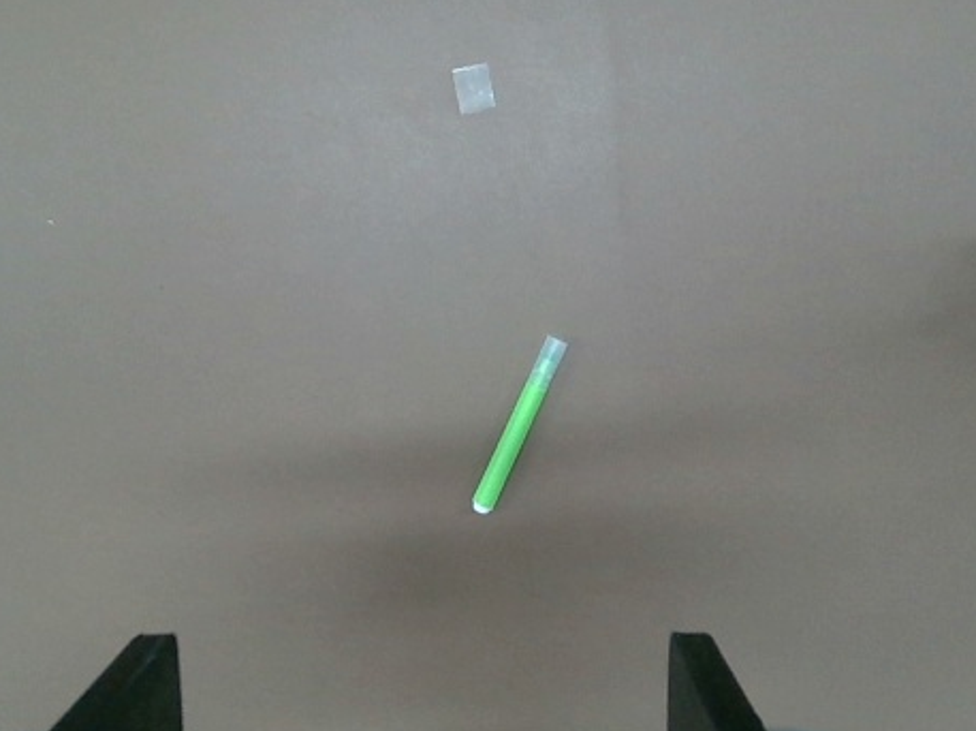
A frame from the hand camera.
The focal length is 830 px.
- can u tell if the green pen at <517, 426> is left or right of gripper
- right
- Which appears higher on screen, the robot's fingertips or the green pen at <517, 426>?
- the green pen at <517, 426>
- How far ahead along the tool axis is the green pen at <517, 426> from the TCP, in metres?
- about 0.406 meters
